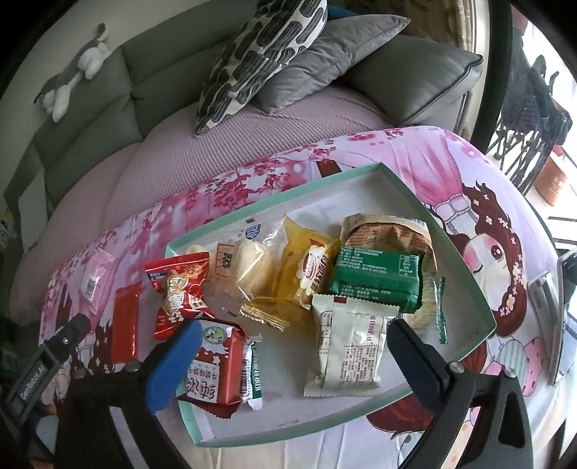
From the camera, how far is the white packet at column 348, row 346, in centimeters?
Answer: 14.9 cm
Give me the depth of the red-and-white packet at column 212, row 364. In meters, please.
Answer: 0.143 m
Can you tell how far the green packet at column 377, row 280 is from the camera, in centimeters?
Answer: 15.7 cm
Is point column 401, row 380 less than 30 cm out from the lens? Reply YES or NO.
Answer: YES
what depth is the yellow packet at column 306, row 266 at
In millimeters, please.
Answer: 168 mm
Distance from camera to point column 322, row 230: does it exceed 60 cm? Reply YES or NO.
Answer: NO
